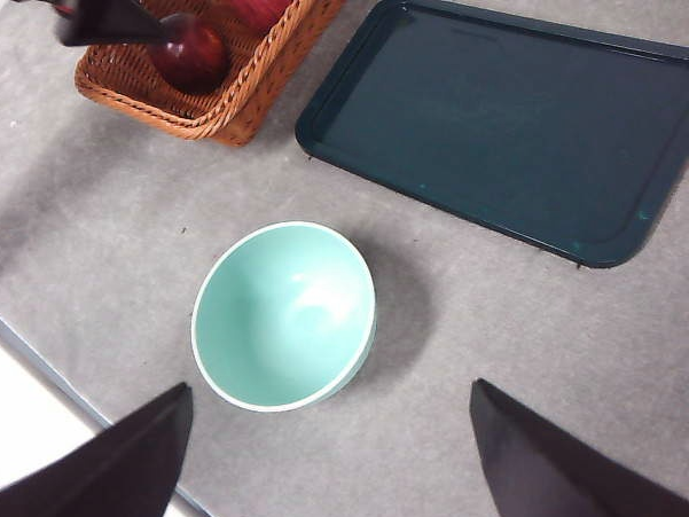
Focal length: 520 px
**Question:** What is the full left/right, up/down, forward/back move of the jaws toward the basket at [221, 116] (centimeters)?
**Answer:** Left by 8.1 cm, up by 4.2 cm, forward by 29.4 cm.

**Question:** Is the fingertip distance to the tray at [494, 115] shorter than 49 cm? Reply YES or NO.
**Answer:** YES.

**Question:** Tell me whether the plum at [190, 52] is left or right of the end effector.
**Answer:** Left.

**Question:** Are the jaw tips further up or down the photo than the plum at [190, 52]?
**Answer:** Down.

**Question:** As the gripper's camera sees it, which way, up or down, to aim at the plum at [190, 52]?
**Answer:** Up.

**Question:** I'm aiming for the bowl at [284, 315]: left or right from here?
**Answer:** Left.

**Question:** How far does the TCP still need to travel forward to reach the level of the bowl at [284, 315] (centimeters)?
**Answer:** 22.8 cm.

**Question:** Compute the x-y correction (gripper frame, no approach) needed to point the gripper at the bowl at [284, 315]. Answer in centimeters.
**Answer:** Left by 3.3 cm, down by 8.9 cm.

